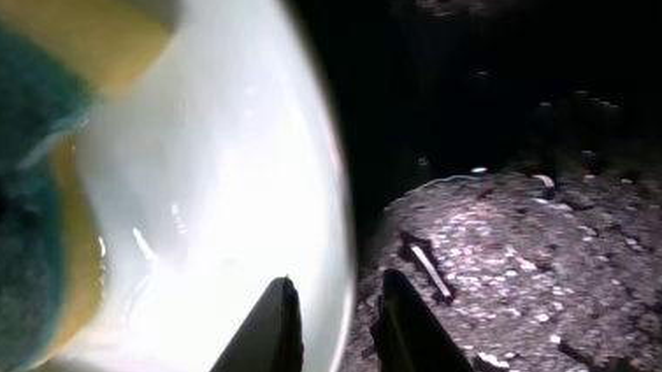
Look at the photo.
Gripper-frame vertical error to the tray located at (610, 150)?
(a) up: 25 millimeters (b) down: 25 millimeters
(a)
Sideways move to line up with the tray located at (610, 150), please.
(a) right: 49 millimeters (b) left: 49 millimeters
(a)
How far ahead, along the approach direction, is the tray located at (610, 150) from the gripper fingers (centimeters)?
1.5 centimeters
